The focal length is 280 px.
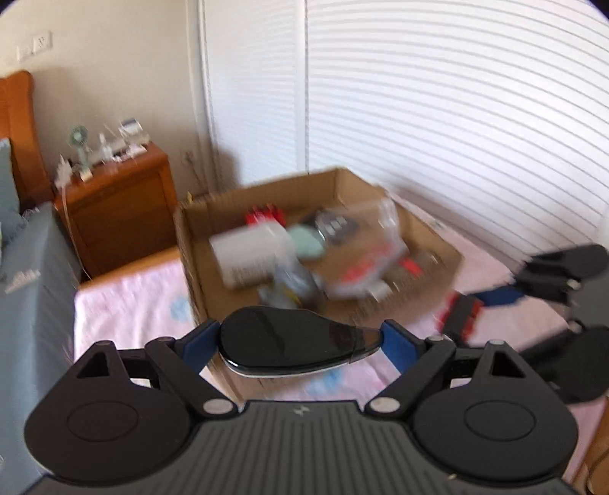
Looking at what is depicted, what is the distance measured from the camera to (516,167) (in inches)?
14.49

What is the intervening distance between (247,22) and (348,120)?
1.891 feet

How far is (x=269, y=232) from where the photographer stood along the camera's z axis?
1.018 ft

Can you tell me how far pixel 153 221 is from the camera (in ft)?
3.319

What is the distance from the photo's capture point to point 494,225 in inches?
17.80

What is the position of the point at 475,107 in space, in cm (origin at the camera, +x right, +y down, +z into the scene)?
(30.6, -26.1, 37.8)

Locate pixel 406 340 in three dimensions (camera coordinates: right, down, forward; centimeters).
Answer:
(4.6, 3.7, 11.5)

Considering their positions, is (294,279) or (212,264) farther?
(212,264)

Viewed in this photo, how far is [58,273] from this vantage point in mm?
593

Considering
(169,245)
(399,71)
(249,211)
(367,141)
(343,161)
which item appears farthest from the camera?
(169,245)

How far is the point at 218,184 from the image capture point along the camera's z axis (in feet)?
4.997

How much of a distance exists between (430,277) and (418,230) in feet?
0.288

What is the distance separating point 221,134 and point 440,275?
1277 millimetres

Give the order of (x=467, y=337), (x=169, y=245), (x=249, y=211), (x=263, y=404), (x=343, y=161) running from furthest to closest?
1. (x=169, y=245)
2. (x=343, y=161)
3. (x=249, y=211)
4. (x=467, y=337)
5. (x=263, y=404)

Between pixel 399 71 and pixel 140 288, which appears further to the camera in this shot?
pixel 399 71

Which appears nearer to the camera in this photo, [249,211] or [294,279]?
[294,279]

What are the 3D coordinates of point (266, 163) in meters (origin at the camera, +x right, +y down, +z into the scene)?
(-0.134, -0.359, 1.043)

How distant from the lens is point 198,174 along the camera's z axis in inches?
56.98

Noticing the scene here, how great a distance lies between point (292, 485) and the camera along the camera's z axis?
0.037 meters

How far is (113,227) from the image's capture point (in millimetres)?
896

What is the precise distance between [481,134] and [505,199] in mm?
126

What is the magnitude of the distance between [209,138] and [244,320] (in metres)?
1.447

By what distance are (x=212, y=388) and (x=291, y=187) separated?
0.361 m
